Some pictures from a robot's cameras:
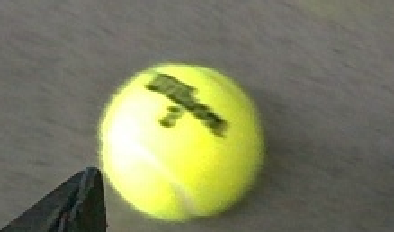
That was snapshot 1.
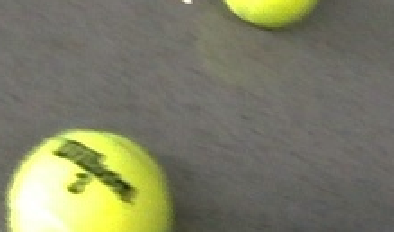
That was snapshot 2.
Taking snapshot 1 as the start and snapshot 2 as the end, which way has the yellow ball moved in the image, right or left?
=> left
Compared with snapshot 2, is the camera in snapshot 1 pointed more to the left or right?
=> left
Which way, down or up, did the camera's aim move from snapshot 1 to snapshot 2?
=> up
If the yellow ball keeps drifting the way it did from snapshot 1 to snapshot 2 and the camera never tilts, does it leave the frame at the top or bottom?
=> bottom
